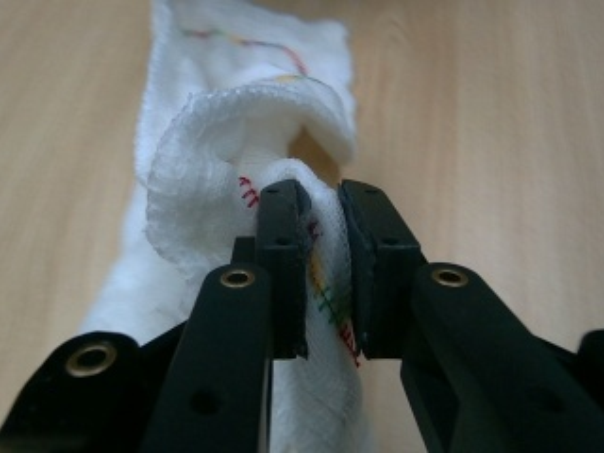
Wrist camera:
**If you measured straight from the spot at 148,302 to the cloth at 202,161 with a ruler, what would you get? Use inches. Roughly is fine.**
3 in.

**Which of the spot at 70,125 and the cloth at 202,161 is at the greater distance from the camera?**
The spot at 70,125.

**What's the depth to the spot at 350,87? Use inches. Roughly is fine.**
9 in.

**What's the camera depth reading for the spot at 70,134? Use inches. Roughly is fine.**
9 in.

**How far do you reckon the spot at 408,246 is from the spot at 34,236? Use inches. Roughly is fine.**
7 in.

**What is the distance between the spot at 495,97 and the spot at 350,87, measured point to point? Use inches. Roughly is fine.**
3 in.

